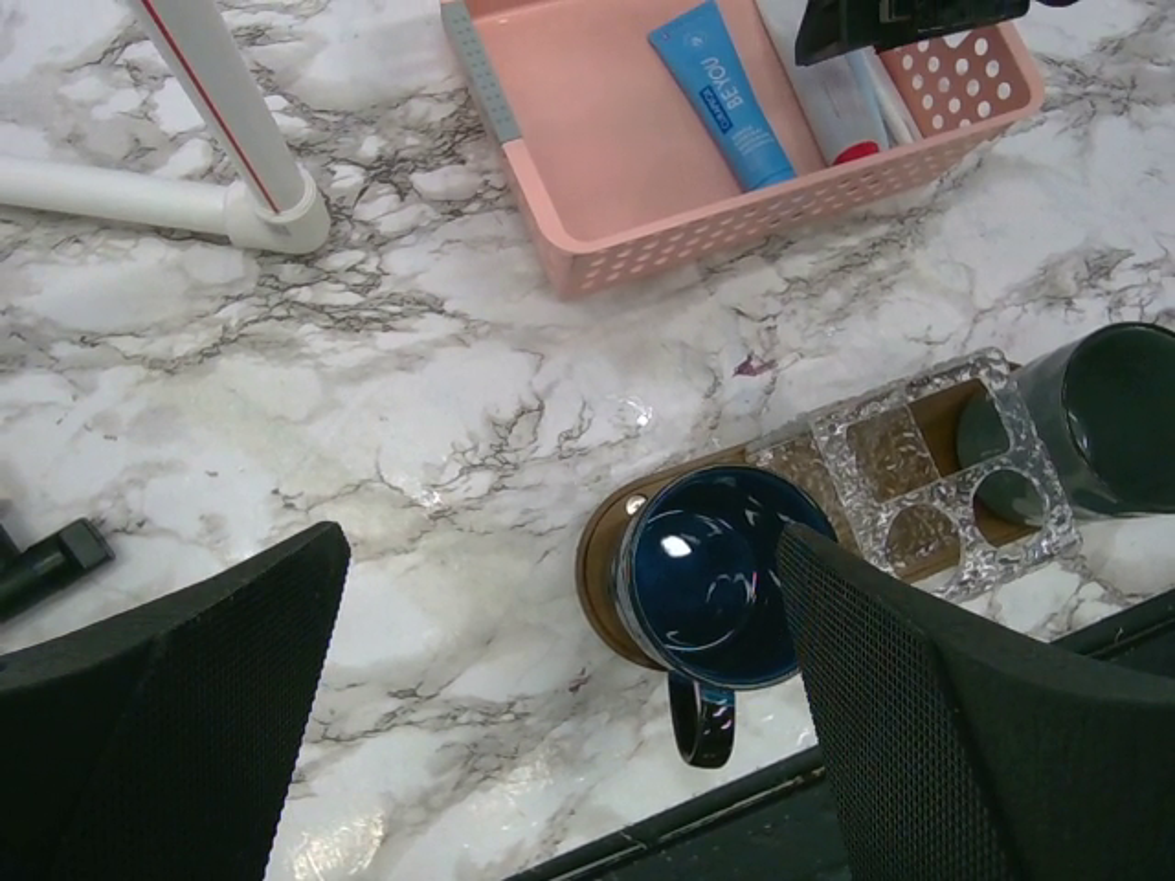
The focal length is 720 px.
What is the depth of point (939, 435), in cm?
40.1
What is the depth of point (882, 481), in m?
0.389
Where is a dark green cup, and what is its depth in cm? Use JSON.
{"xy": [1098, 395], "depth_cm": 38.2}
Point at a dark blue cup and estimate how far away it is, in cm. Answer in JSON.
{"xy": [694, 582], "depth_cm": 35.9}
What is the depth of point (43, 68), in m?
0.397
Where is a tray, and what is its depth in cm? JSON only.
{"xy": [626, 191], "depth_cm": 43.0}
